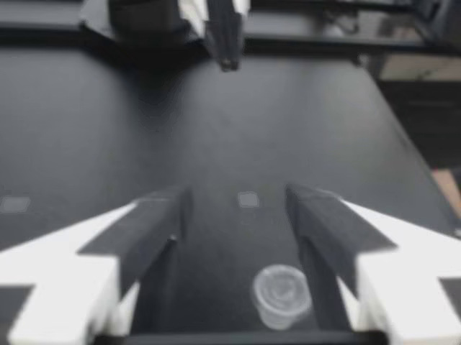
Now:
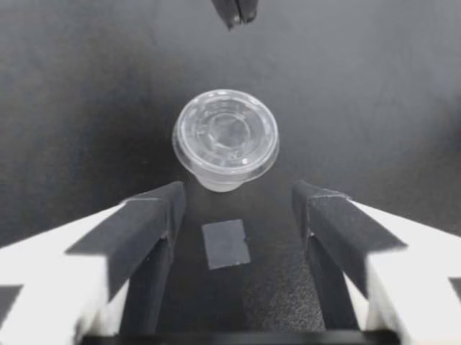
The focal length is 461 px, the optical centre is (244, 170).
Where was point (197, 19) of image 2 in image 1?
[262, 221]
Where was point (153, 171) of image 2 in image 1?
[236, 315]
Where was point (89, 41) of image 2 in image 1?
[198, 233]
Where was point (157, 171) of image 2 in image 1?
[238, 315]
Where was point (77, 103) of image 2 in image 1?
[191, 270]
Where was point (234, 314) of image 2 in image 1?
out of view
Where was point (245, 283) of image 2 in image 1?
out of view
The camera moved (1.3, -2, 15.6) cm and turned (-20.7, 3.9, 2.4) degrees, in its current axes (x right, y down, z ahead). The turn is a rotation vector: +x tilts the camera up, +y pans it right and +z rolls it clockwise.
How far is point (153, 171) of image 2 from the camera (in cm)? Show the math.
Match in image 1: (236, 315)
Lens distortion: small
Without the rotation = (236, 315) rotated by (20.7, -3.9, -2.4) degrees = (208, 145)
Shift in x = 208 - 153 = 55 px
Pixels from centre = 208 - 244 = -36 px
Depth = (focal length * move right - pixels from centre * move ahead) / shift = (461 * 1.3 - (-36) * 15.6) / 55 = (599.3 - (-561.6)) / 55 = 1160.9 / 55 = 21.1 cm
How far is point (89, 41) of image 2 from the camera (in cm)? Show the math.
Match in image 1: (198, 233)
Lens distortion: small
Without the rotation = (198, 233) rotated by (20.7, -3.9, -2.4) degrees = (164, 67)
Shift in x = 164 - 89 = 75 px
Pixels from centre = 164 - 244 = -80 px
Depth = (focal length * move right - pixels from centre * move ahead) / shift = (461 * 1.3 - (-80) * 15.6) / 75 = (599.3 - (-1248)) / 75 = 1847.3 / 75 = 24.6 cm
